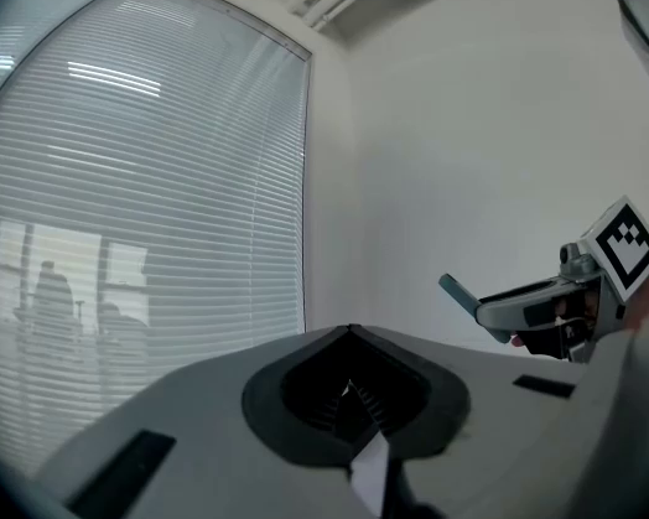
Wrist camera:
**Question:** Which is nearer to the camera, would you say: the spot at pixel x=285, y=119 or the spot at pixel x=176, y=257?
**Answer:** spot at pixel x=176, y=257

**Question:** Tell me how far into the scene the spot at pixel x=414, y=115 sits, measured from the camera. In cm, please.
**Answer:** 58.7

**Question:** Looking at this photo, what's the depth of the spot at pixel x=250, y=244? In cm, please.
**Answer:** 50.1

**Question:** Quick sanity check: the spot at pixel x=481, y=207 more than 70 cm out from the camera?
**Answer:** No

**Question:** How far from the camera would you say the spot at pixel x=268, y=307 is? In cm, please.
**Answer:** 51.8

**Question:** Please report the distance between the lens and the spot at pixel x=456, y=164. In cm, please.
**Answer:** 48.5

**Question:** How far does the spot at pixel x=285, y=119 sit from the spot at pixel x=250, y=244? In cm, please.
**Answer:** 49.3

